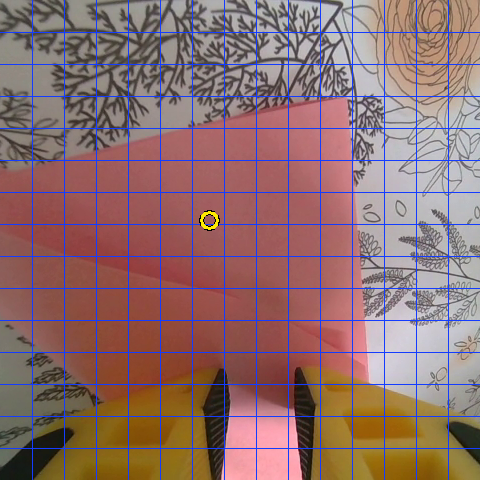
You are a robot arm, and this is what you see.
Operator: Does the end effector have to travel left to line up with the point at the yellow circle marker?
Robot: Yes
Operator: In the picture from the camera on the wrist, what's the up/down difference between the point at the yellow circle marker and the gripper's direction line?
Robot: Up: 0.041 m
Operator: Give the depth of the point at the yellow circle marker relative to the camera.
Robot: 0.079 m
